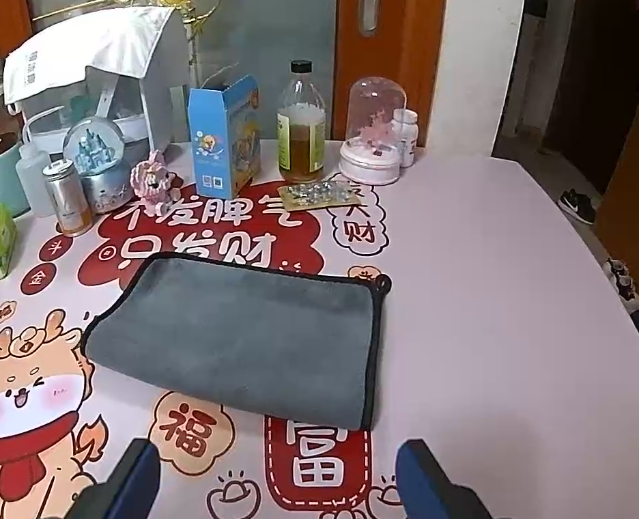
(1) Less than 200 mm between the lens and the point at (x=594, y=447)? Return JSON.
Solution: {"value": false}
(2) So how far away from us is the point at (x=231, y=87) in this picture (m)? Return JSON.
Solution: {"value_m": 0.544}
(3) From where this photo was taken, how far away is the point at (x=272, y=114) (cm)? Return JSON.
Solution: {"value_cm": 81.3}
